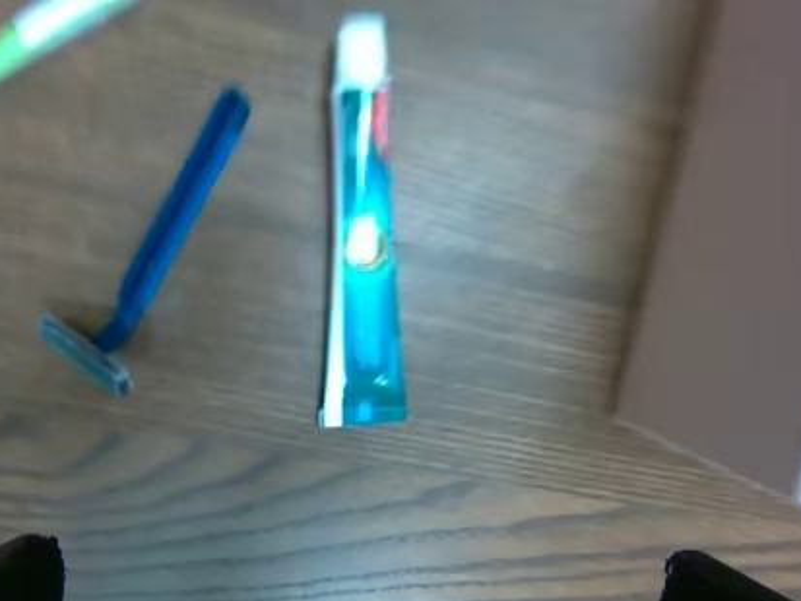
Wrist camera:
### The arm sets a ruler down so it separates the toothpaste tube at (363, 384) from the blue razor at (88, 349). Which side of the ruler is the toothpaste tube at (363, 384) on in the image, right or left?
Right

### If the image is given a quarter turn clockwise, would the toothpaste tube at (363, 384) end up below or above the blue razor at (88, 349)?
Below

